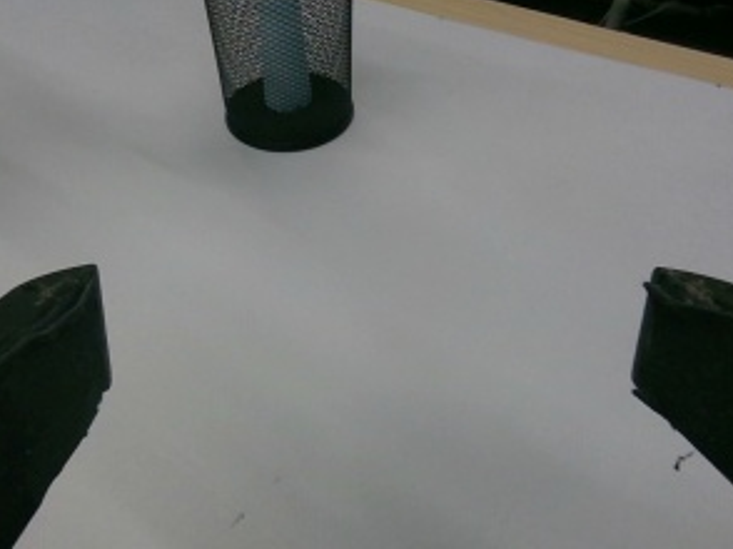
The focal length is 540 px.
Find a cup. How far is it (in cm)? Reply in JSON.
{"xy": [280, 51], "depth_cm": 27.9}
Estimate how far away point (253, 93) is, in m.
0.302
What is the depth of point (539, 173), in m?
0.305
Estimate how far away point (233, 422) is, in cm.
21.4
